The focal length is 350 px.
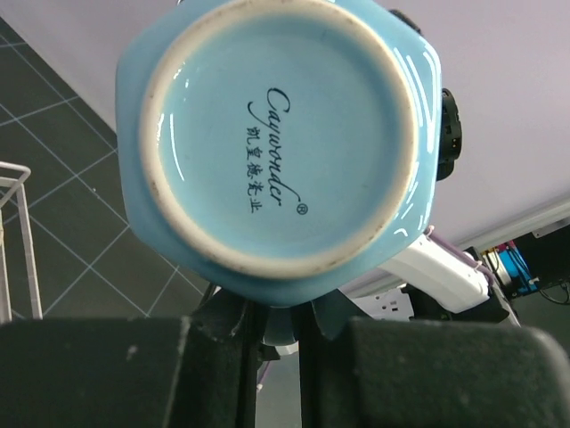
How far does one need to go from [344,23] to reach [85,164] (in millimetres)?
595

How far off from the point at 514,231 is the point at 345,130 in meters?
0.76

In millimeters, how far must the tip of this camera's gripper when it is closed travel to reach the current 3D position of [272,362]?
601

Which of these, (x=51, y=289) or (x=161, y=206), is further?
(x=51, y=289)

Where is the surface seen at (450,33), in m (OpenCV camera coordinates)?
(0.257, -0.286, 0.542)

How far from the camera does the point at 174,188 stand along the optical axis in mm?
75

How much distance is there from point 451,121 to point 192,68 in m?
0.23

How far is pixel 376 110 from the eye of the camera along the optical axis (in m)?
0.07

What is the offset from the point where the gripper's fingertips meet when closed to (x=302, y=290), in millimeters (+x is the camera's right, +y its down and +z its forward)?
(7, -1, -69)

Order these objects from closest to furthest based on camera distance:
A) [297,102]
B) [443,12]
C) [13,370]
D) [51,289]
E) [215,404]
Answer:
[13,370]
[215,404]
[297,102]
[51,289]
[443,12]

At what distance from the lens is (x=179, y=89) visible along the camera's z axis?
0.07m

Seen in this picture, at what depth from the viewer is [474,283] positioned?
0.39 meters

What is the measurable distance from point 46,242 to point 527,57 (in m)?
0.76

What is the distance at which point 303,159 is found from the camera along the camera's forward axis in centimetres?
7.8

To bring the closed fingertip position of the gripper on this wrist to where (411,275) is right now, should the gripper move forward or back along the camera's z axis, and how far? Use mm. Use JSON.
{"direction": "forward", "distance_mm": 228}

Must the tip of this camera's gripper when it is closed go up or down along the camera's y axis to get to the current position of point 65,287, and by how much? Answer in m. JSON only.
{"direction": "down", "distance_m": 0.074}

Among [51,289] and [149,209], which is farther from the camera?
[51,289]

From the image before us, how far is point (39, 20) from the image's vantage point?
0.60 meters

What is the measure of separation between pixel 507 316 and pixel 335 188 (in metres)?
0.41

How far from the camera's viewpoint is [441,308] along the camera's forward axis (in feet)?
1.47

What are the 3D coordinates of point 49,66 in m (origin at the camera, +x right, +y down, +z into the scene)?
(-0.406, -0.257, 0.593)

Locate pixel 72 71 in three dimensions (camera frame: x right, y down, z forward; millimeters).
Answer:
(-382, -258, 619)

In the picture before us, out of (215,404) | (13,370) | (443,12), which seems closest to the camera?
(13,370)

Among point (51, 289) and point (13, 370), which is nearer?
point (13, 370)

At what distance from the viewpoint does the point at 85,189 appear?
53.8 cm

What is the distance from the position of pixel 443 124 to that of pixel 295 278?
0.717 feet

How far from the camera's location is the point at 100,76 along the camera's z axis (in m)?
0.63
